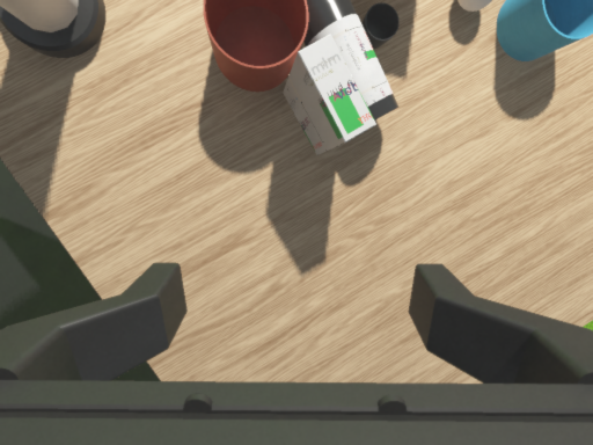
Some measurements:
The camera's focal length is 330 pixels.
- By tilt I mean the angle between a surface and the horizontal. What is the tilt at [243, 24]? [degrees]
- 0°
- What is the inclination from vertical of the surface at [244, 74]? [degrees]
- 1°
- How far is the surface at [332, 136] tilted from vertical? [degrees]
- 0°
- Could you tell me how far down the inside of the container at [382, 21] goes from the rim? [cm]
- 2 cm
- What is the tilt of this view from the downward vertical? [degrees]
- 10°
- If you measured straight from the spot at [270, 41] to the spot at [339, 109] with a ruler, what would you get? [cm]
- 15 cm
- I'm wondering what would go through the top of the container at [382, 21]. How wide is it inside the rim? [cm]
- 3 cm
